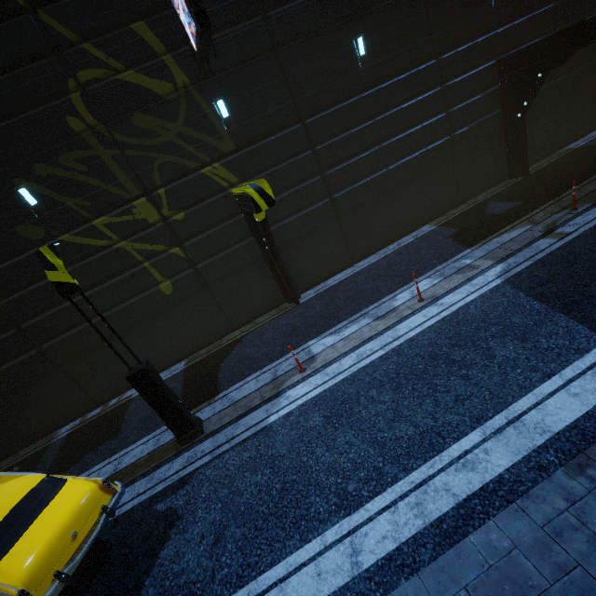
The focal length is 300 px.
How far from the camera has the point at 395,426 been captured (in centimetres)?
584

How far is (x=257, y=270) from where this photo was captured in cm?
1209

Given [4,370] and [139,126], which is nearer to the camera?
[139,126]

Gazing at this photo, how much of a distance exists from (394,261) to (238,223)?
6235mm

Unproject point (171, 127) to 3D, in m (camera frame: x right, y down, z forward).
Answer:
(-4.12, -5.58, 9.73)

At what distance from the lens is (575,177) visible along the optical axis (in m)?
11.6

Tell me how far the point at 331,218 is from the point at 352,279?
8.70 feet

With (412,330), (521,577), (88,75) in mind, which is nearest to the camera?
(521,577)

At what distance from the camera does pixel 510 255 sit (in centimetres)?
906

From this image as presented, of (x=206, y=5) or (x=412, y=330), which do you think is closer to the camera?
(x=412, y=330)

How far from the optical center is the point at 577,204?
9.86 meters

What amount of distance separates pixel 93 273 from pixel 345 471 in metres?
9.98

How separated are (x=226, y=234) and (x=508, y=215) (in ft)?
34.8

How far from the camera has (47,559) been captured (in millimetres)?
4711

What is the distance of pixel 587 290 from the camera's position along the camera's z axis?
266 inches

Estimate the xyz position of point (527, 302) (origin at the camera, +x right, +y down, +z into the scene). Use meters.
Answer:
(5.52, 0.10, 7.17)

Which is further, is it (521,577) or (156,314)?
(156,314)

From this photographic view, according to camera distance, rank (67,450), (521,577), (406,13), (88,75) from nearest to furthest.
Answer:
(521,577) < (88,75) < (67,450) < (406,13)

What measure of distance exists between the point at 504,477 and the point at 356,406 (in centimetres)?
284

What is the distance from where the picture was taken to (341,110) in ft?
35.9

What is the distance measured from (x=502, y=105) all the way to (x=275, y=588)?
693 inches

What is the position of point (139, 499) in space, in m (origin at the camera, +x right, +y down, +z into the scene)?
(-3.70, 4.70, 6.94)

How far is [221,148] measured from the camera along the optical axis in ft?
34.0
